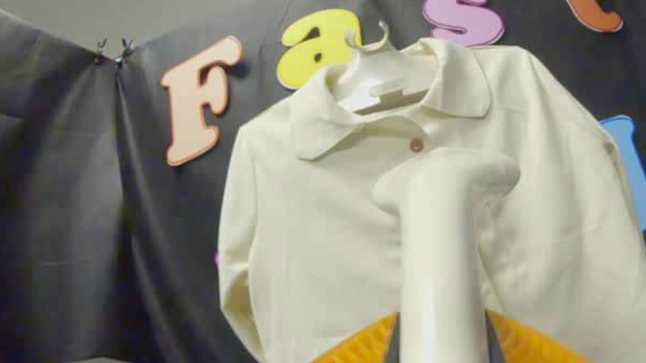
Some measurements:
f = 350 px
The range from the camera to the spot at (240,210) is 38.4 centimeters.
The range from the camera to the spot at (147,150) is 87.4 centimeters.
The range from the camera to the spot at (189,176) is 82.8 centimeters.
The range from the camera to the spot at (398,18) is 80.9 centimeters.
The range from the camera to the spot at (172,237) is 81.7 centimeters.
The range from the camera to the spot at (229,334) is 75.5 centimeters.
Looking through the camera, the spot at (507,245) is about 28.8 centimeters away.
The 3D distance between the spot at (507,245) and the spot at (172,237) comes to 76.8 centimeters.
